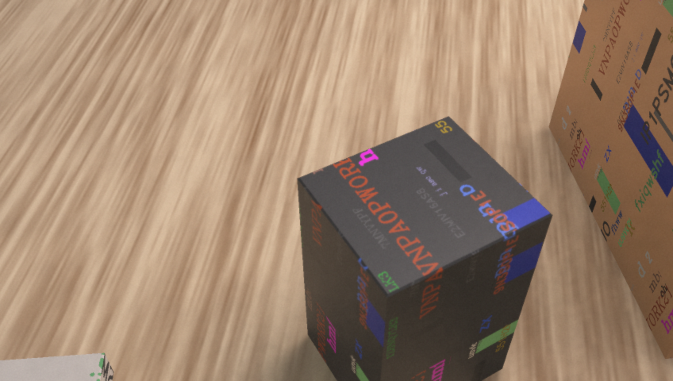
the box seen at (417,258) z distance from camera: 10 in.
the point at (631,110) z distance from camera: 14 in.
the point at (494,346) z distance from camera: 13 in.
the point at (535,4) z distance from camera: 23 in.
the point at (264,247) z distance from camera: 16 in.
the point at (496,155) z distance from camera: 18 in.
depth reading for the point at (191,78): 20 in.
